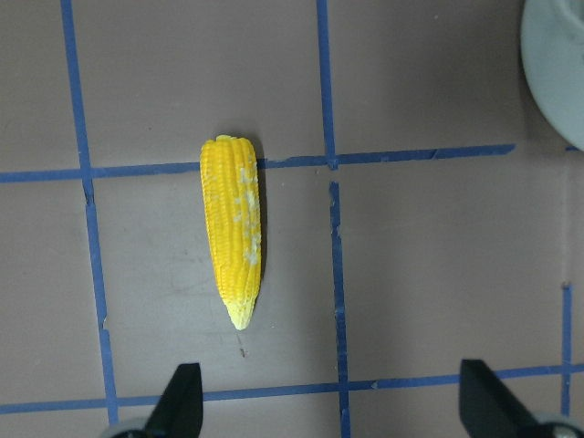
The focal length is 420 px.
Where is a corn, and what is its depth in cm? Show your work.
Location: (228, 159)
Edge pixels: (226, 136), (241, 329)
Apparent size = √((241 - 226)² + (329 - 136)²) = 194 px
True size ≈ 18.3 cm
Depth = focal length · true size / apparent size = 420 · 18.3 / 194 = 39.6 cm
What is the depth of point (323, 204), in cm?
42.4
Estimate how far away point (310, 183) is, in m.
0.421
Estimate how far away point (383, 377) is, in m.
0.447
